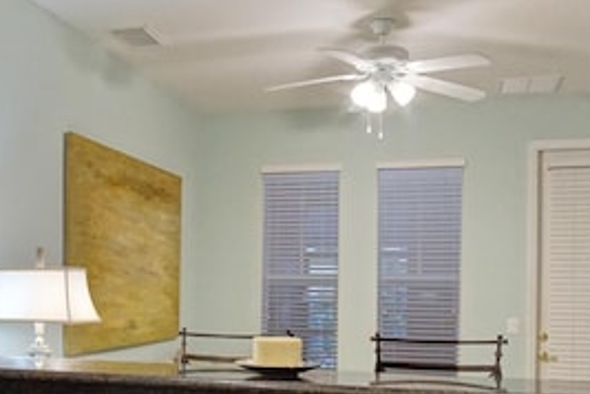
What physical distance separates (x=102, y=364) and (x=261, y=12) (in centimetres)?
201

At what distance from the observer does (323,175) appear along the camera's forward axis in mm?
6049

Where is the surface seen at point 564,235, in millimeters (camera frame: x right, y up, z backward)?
(1854, -289, -5689)

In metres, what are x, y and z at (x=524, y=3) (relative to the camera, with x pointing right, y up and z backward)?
(1.05, 0.88, -3.93)

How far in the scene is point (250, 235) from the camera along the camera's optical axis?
19.9ft

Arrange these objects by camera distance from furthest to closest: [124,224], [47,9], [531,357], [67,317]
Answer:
1. [531,357]
2. [124,224]
3. [47,9]
4. [67,317]

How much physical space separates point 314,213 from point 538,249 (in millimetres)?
1597

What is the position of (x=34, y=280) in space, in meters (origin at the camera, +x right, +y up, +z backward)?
(-1.00, -0.32, -2.90)

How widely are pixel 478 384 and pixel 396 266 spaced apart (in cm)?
351

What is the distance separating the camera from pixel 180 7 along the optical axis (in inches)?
151

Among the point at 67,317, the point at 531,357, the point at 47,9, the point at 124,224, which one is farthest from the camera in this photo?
the point at 531,357

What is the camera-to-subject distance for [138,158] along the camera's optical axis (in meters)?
4.92

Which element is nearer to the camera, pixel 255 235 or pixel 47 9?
pixel 47 9

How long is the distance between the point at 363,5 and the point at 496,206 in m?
2.39

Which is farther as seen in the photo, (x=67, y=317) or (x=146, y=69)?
(x=146, y=69)

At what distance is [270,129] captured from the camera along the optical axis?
6.12m

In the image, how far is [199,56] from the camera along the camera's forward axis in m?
4.64

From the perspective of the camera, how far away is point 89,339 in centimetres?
395

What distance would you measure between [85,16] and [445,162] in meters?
2.91

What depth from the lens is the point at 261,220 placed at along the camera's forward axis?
608 cm

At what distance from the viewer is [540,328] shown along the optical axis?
561 cm

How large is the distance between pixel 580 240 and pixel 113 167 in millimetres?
3274

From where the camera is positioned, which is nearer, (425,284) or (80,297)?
(80,297)
